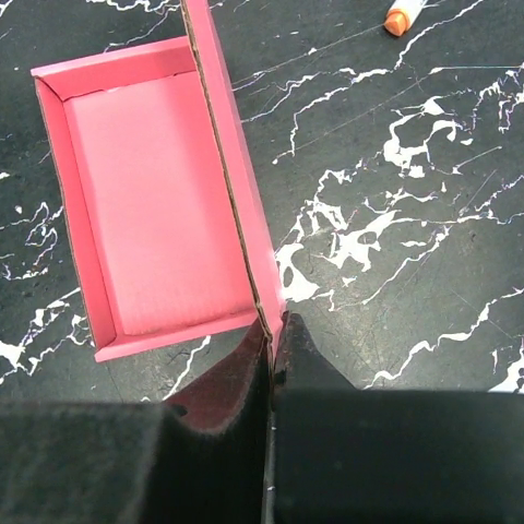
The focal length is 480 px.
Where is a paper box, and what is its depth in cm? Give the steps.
Position in the image: (170, 242)
Edges: (127, 49), (192, 338)
Size in pixels = sqrt((192 - 127)**2 + (338 - 49)**2) = 296 px
Physical size ~ 13.2 cm
Depth = focal length * physical size / size in pixels = 480 * 13.2 / 296 = 21.4 cm
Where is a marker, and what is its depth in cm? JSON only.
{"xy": [399, 24], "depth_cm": 22.9}
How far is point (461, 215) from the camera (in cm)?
23.4
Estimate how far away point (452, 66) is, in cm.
23.8
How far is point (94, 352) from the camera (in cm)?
21.9
